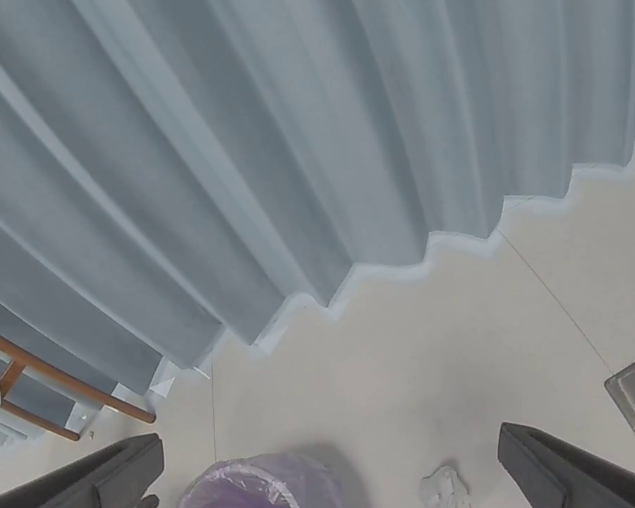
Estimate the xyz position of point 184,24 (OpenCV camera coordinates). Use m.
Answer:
(-0.190, -0.322, 0.449)

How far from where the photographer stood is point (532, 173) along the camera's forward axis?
741 mm

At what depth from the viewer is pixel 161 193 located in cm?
62.4

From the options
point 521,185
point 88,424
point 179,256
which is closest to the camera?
point 179,256

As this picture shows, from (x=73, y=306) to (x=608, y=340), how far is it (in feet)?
3.697

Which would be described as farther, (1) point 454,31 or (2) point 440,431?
(2) point 440,431

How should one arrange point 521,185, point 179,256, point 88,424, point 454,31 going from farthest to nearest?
point 88,424 → point 521,185 → point 179,256 → point 454,31

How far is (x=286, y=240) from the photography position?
70.0 cm

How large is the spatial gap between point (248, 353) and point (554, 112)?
2.895ft

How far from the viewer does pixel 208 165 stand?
2.100ft

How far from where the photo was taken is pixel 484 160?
2.156 feet

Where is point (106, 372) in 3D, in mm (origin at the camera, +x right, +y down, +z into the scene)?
(-537, 295, 827)

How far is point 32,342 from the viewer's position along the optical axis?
2.502ft

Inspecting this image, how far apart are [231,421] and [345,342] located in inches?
12.57

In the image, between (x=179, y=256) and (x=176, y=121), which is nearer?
(x=176, y=121)

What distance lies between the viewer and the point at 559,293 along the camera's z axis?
0.637 meters

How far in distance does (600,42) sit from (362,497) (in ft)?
3.167

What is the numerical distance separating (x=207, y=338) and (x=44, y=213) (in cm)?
49.8

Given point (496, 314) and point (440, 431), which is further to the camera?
point (496, 314)

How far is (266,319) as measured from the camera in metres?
0.882

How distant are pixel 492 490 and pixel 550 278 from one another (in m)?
0.429

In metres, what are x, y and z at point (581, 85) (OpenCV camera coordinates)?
(0.534, -0.348, 0.598)

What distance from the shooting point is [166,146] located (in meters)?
0.609
